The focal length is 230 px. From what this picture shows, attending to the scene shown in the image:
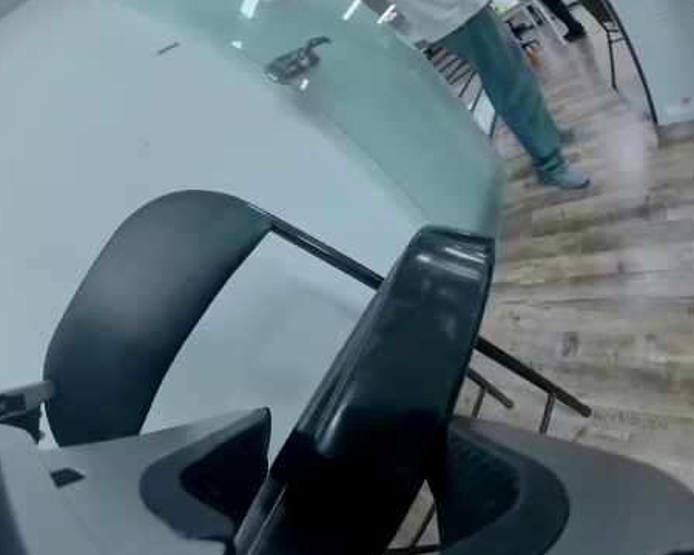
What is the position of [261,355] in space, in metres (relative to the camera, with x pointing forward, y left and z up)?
(0.532, 0.212, -0.190)

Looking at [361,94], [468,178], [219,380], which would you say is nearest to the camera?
[219,380]

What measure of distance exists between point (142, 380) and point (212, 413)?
340 millimetres

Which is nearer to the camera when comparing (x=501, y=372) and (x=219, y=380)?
(x=219, y=380)

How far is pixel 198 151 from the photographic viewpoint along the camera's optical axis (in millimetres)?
515

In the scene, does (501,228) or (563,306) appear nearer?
(563,306)

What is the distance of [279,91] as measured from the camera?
2.110 feet

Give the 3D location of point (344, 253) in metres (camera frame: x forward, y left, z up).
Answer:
(0.686, 0.007, 0.071)

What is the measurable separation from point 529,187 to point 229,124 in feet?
4.343

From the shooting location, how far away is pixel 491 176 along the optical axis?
1066mm

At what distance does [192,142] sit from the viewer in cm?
50.8

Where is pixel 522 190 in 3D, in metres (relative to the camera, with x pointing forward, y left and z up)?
(1.024, -0.904, 0.474)

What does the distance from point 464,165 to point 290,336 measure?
1008 mm

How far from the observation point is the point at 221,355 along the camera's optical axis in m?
0.489

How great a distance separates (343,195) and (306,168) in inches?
5.35

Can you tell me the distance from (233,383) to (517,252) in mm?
1107

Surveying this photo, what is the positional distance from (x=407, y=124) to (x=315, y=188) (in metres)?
0.460

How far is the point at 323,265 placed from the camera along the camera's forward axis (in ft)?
2.118

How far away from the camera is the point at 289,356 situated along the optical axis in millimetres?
564

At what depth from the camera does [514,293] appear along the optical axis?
0.754m

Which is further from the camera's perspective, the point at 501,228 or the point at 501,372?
the point at 501,228

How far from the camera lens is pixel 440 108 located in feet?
2.989

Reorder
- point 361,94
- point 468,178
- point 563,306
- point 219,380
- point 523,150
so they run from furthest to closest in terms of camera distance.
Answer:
point 523,150
point 468,178
point 361,94
point 563,306
point 219,380
